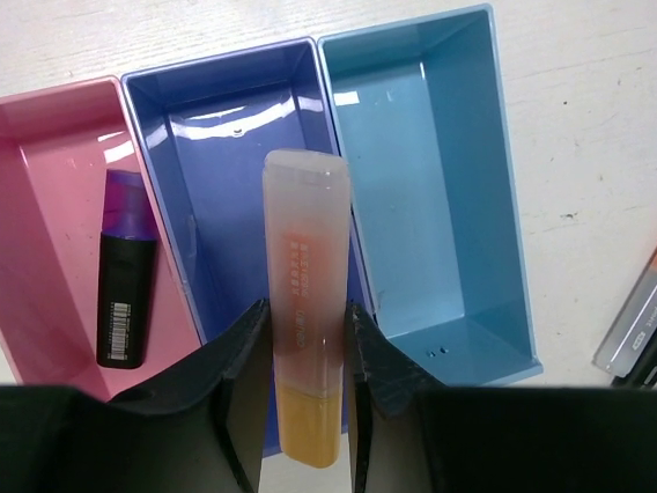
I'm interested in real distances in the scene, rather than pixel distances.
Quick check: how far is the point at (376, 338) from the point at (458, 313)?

18.9 centimetres

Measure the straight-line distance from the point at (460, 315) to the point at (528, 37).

16.8 centimetres

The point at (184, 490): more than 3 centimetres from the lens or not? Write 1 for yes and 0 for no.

1

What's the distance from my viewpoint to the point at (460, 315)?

28.3 centimetres

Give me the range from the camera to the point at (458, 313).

28.2 centimetres

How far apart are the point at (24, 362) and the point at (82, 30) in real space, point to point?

16.0 centimetres

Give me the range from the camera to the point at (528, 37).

26.5 centimetres

